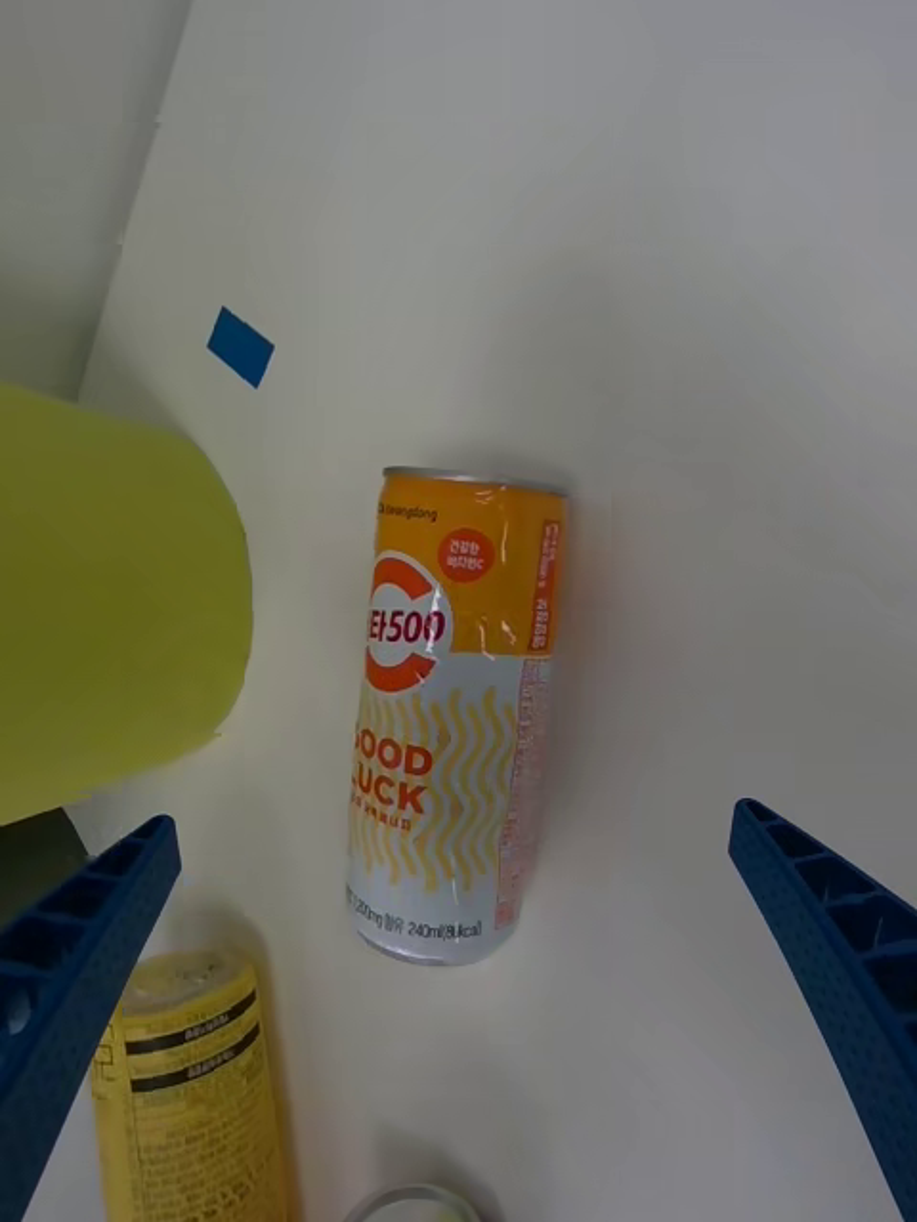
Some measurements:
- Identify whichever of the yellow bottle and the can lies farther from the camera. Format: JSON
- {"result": "yellow bottle"}
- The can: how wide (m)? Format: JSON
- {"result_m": 0.052}
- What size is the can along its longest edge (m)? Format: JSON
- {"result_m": 0.127}
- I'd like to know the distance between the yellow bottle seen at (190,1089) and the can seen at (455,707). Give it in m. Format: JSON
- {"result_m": 0.187}
